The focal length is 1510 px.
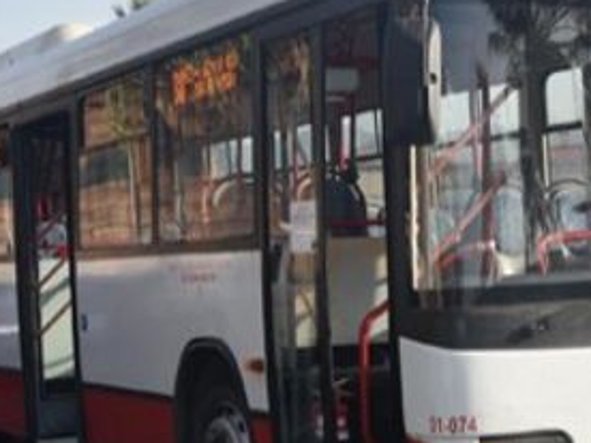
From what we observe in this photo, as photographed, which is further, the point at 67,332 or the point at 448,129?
the point at 67,332

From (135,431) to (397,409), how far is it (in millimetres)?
3403

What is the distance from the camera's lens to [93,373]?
969 centimetres

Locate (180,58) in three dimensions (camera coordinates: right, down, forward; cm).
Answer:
(-60, -86, 829)

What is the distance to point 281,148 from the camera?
7.10 metres

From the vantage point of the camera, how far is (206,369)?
26.5 feet

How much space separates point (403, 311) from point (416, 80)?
895 millimetres

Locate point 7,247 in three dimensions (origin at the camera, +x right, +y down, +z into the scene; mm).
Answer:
(-2111, 202, 11567)

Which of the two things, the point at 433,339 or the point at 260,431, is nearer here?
the point at 433,339

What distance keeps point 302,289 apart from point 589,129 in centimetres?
167

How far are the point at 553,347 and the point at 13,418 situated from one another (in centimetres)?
686

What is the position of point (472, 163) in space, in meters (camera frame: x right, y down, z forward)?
(0.66, -0.22, 5.69)

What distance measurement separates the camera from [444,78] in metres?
5.62

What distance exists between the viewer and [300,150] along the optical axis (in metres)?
6.92

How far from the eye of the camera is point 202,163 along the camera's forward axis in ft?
26.2

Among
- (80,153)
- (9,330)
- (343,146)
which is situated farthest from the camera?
(9,330)

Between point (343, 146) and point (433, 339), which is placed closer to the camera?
point (433, 339)

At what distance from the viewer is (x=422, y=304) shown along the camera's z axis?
5.65 meters

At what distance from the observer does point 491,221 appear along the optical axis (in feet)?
18.6

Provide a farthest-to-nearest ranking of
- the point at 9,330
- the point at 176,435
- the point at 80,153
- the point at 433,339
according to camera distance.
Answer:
the point at 9,330
the point at 80,153
the point at 176,435
the point at 433,339

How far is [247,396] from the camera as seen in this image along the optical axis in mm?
7421

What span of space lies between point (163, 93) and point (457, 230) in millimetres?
3234

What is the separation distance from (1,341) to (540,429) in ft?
23.3
